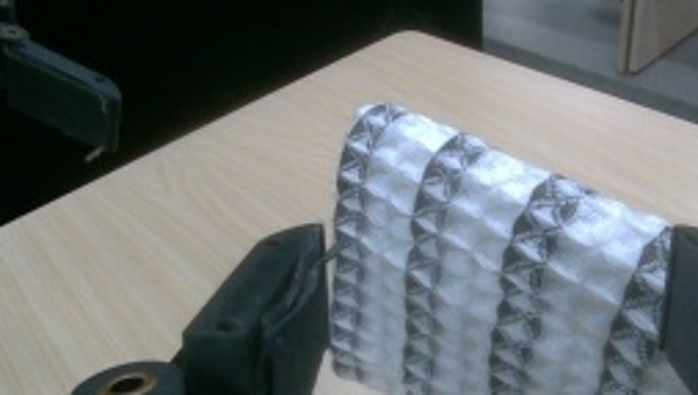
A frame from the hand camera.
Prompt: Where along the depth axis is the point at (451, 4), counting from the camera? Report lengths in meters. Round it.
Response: 1.50 meters from the camera.

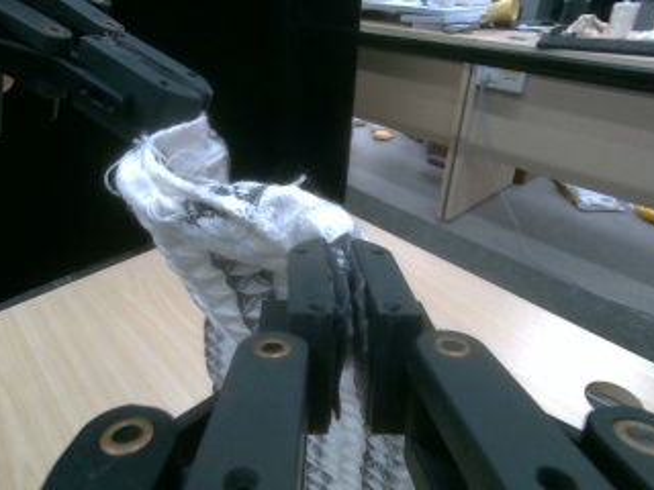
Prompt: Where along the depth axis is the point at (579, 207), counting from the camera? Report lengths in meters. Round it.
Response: 2.03 meters from the camera.

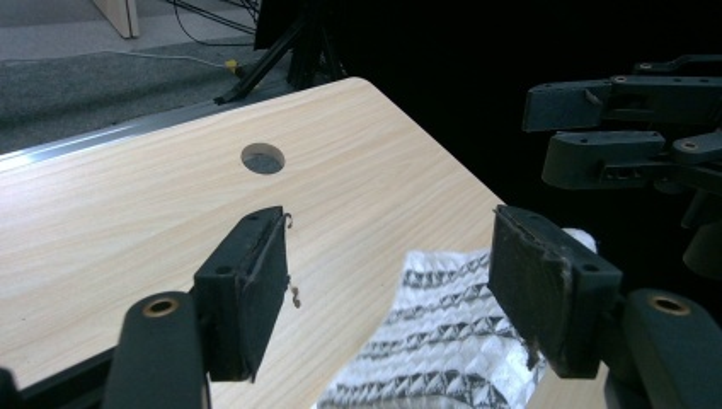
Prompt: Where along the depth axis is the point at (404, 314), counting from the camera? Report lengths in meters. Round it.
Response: 0.35 meters from the camera.

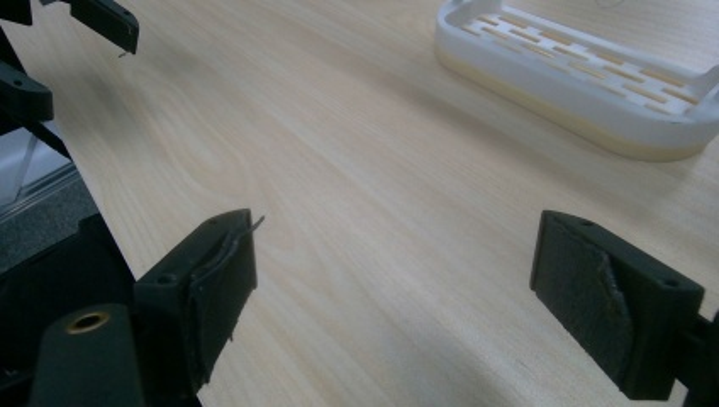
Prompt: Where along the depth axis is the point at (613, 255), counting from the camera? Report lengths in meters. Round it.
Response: 0.07 meters from the camera.

